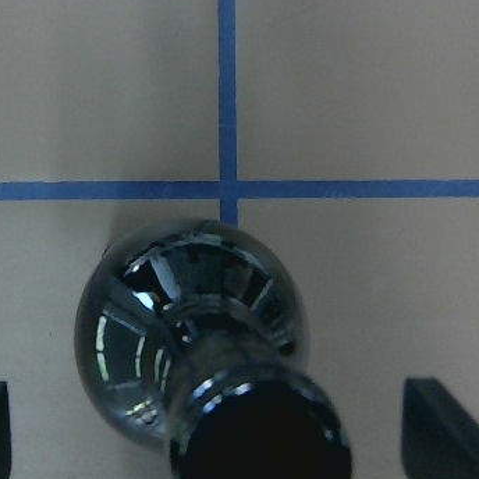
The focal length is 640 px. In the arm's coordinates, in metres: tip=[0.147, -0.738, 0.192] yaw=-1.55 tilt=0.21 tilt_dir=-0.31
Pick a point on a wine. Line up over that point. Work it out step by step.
Wine: pixel (183, 327)
Going straight down, the gripper lands at: (201, 394)
Error right in the image ≈ -0.006 m
Error up in the image ≈ 0.017 m
Image right, in the arm's axes = (cos(yaw), sin(yaw)) = (cos(-1.55), sin(-1.55)) = (0.021, -1.000)
Image up, in the arm's axes = (-sin(yaw), cos(yaw)) = (1.000, 0.021)
Move = error right × image right + error up × image up = -0.006 × (0.021, -1.000) + 0.017 × (1.000, 0.021) = (0.017, 0.006) m
Target = tip + move = (0.147, -0.738) + (0.017, 0.006) = (0.164, -0.732) m
Length of the move = √(0.017² + 0.006²) = 0.018 m
Lined up to begin with (within 0.02 m)? 0.018 < 0.02, so yes
